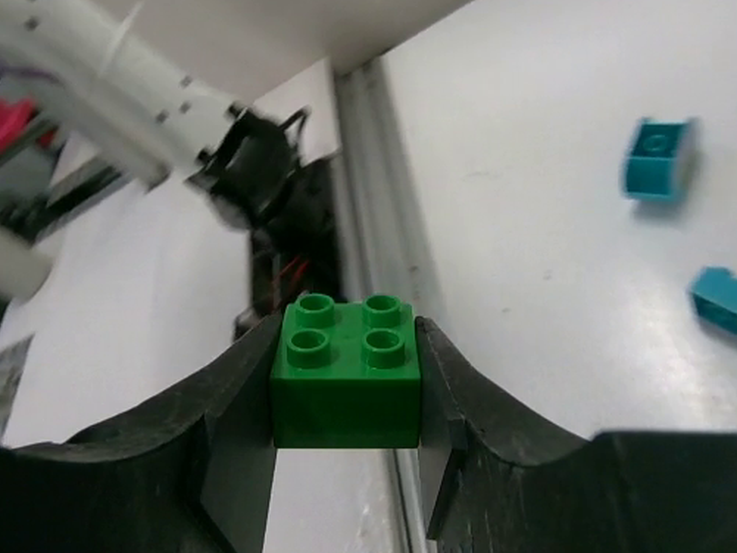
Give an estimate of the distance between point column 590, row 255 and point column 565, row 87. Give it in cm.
Approx. 18.1 centimeters

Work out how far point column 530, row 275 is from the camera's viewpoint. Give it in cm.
Approx. 42.8 centimeters

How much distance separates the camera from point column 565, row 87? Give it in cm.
Approx. 50.5 centimeters

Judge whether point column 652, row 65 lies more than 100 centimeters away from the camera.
No

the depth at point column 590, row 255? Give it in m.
Approx. 0.410 meters

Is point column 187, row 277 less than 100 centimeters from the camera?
Yes

